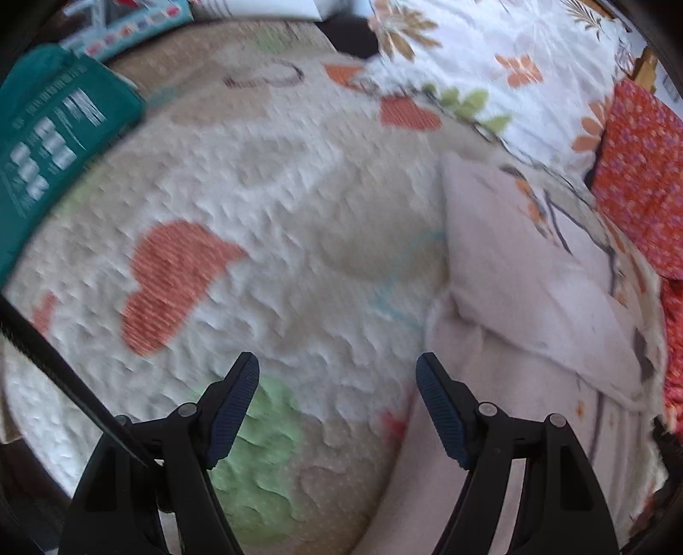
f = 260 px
Question: Compute the depth of the bed quilt at (265,205) in camera coordinates.
Answer: That's 175 millimeters.

Question: I need the actual distance from the point at (311,184) to the point at (319,208), not the on-screen one.
Answer: Close to 25 millimeters.

